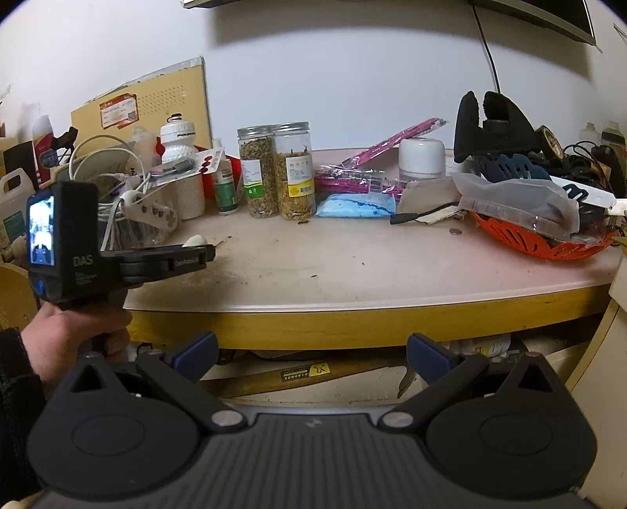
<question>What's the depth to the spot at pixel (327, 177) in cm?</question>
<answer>46.3</answer>
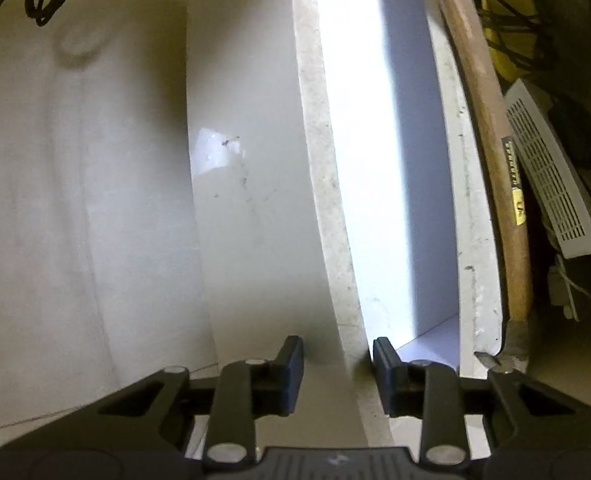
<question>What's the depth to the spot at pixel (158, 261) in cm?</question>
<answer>32.6</answer>
